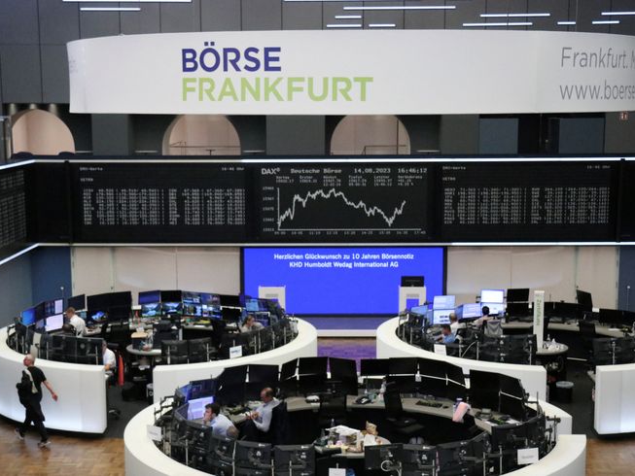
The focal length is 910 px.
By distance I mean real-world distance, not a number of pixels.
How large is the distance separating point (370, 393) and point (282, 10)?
31.7 feet

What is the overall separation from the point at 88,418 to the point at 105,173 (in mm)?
5918

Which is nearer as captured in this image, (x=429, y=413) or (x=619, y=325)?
(x=429, y=413)

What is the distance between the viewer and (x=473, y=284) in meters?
18.0

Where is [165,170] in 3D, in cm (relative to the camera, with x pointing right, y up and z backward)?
(-284, 127, -1718)

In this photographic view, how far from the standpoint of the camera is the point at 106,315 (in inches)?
643

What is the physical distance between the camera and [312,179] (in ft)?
56.3

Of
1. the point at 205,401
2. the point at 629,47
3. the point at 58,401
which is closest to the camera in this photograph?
the point at 629,47

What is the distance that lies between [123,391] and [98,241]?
160 inches

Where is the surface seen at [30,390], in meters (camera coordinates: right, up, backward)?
(-3.81, -2.02, -12.24)

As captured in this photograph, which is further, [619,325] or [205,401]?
[619,325]

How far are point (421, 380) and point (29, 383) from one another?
520 cm

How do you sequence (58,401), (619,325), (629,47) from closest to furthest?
(629,47)
(58,401)
(619,325)

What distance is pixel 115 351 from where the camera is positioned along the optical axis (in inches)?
573

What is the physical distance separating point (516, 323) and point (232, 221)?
221 inches

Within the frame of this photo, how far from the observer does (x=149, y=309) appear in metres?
16.5

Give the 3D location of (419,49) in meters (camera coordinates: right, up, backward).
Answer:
(0.60, 1.11, -5.36)

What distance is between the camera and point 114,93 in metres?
5.67

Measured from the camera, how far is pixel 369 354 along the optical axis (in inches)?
659

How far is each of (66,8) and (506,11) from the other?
9.01m

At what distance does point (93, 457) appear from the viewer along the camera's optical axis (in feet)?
39.3

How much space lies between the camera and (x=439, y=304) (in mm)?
15963
